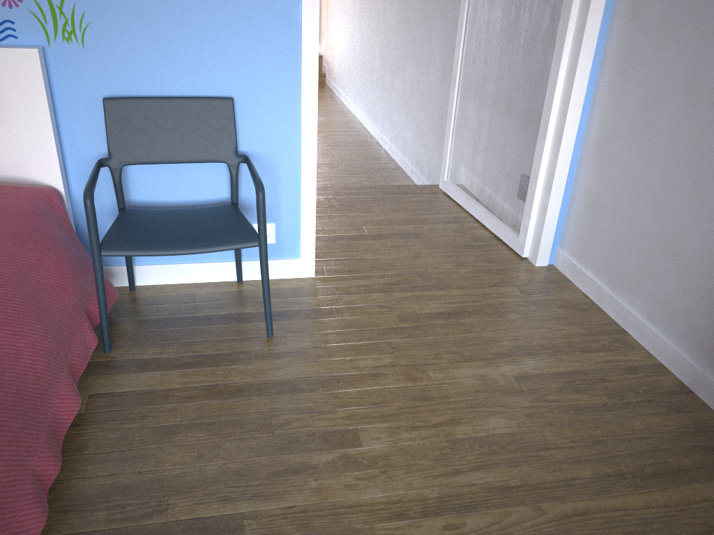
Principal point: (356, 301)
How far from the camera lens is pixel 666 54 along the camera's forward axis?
1.88 meters

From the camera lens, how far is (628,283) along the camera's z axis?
212cm

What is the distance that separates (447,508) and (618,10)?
1.75 metres

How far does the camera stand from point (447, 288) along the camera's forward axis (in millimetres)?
2341

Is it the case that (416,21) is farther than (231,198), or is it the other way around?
(416,21)

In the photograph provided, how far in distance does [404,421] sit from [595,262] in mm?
1106

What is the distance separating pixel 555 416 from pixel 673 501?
35 centimetres

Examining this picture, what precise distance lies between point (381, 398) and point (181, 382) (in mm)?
568

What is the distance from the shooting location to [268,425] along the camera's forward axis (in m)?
1.61

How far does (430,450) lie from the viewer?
1.55 m

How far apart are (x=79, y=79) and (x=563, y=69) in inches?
64.9

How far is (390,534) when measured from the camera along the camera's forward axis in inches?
51.9

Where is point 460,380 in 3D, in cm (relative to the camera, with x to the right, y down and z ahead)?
(31, 23, 183)

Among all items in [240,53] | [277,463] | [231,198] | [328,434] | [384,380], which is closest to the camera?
[277,463]

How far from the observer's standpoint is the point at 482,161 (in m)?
2.90

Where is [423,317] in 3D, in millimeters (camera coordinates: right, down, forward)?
(231, 55, 2141)

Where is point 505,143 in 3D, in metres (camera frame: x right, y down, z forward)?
(0.65, -0.69, 2.68)

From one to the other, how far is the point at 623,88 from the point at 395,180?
7.85 ft

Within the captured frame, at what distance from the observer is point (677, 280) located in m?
1.89

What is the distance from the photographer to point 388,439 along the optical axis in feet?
5.20

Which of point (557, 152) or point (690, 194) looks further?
point (557, 152)

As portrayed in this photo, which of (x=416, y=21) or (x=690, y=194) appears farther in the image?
(x=416, y=21)

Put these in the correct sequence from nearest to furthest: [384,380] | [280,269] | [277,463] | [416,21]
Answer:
[277,463], [384,380], [280,269], [416,21]
